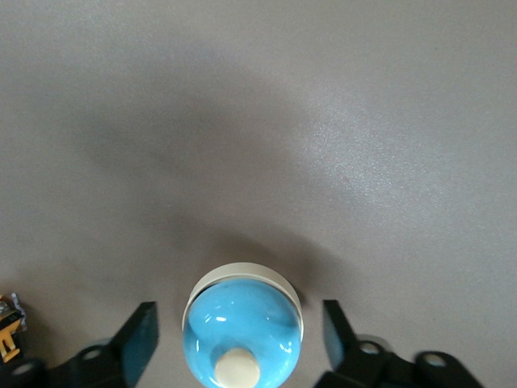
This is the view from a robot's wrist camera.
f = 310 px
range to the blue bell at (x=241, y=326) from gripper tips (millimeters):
28
